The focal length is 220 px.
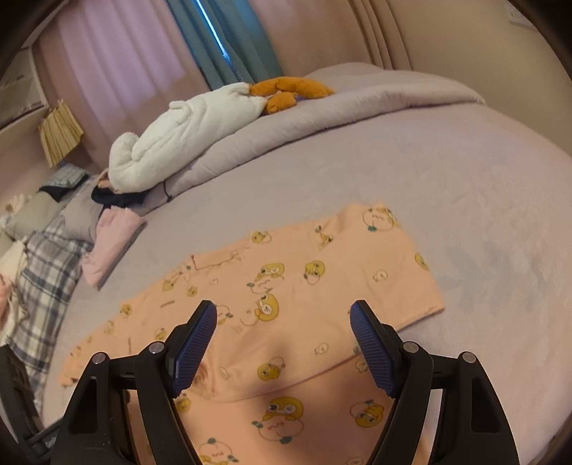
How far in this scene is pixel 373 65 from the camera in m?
0.83

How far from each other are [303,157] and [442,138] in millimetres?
308

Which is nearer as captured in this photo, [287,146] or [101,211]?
[287,146]

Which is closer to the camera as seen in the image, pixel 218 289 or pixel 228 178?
pixel 218 289

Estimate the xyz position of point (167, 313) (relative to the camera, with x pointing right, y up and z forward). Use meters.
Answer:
(-0.174, -0.100, 0.281)

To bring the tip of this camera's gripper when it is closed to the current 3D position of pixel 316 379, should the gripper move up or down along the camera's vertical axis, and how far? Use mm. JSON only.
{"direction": "down", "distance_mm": 75}

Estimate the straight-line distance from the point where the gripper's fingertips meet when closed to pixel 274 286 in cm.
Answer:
11.7

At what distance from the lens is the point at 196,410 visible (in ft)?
0.54

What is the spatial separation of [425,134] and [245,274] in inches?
17.57

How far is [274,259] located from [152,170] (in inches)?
18.97

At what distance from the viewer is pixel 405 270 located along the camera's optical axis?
0.18 metres

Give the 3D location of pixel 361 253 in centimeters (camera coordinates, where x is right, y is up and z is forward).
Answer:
(7.7, -0.7, 21.5)

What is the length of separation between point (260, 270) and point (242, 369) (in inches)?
4.79

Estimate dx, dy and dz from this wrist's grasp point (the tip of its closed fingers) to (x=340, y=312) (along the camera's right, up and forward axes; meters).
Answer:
(0.049, -0.023, 0.060)

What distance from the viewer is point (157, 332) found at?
0.26 meters

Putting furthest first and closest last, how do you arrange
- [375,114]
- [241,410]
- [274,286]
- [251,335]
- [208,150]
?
[208,150], [375,114], [274,286], [251,335], [241,410]

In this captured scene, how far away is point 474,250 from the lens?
6.76 inches

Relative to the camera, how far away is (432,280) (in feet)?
0.53

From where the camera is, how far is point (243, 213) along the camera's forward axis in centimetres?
38.8

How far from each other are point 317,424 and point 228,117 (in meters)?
0.70

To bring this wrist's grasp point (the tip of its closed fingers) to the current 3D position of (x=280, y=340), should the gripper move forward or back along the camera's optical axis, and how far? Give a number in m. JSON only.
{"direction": "forward", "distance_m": 0.068}

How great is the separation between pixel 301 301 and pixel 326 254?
5.8 cm

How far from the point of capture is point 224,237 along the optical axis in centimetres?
35.9

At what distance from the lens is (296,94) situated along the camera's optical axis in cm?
62.5

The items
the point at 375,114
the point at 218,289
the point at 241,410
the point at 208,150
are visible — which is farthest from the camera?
the point at 208,150

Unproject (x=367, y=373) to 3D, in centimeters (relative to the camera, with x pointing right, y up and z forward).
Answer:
(6.6, -10.2, 14.7)
